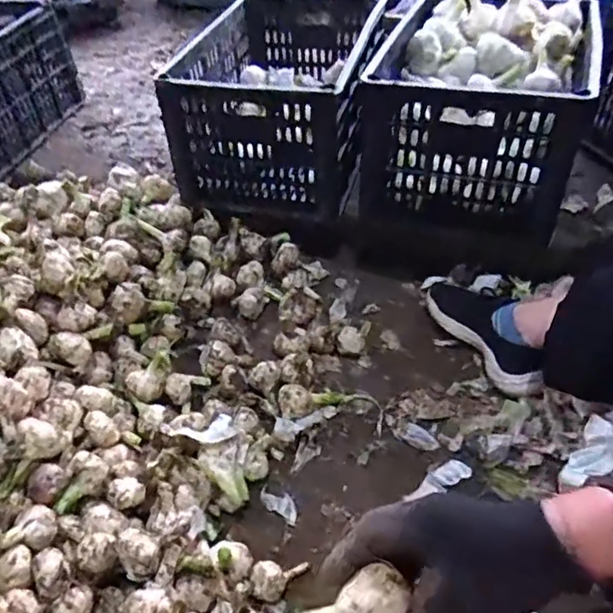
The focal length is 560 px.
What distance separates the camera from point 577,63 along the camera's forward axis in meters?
0.929

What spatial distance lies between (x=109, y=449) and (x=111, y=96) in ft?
3.406

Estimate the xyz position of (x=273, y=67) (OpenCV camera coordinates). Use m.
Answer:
(-0.069, -0.497, 1.208)

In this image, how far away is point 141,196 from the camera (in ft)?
3.230

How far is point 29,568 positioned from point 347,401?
429 millimetres

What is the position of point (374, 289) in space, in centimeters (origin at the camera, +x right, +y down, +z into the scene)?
(11.8, -2.9, 99.1)

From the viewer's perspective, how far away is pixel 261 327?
0.898 meters

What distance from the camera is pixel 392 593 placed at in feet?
1.104

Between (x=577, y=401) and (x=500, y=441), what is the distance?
107 millimetres

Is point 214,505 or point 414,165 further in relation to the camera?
point 414,165

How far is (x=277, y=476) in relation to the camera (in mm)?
697

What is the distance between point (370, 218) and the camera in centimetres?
93.0

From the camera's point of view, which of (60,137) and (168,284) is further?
(60,137)

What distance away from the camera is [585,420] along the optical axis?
27.40 inches

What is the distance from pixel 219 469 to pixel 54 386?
0.240m

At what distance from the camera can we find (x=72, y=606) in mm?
529

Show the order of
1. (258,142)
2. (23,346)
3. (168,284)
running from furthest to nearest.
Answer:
(258,142)
(168,284)
(23,346)

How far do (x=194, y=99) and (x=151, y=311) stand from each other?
1.101 ft

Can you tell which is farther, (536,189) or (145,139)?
(145,139)

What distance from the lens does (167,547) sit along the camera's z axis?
0.580 metres

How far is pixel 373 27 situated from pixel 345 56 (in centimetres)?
10.0

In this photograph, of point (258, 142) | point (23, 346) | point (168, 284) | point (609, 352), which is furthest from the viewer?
point (258, 142)

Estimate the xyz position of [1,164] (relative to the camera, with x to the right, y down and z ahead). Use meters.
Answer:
(-0.619, -0.287, 1.139)
